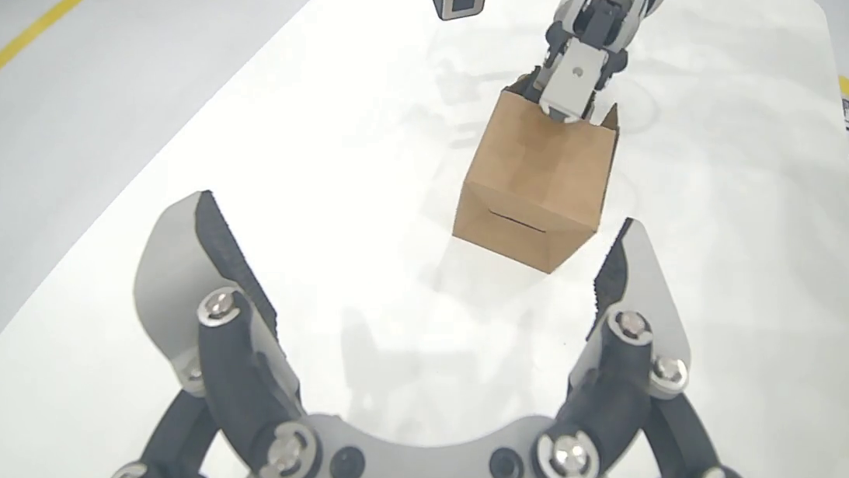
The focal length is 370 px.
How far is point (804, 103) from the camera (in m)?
0.385
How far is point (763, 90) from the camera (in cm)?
39.0
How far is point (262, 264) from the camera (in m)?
0.268
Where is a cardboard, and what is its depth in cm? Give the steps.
Pixel: (537, 176)
Opposite edges: (470, 165), (605, 194)
Apparent size = sqrt((605 - 470)^2 + (194 - 165)^2) = 138 px
Physical size: about 8.2 cm
Depth = focal length * physical size / apparent size = 370 * 8.2 / 138 = 22.0 cm
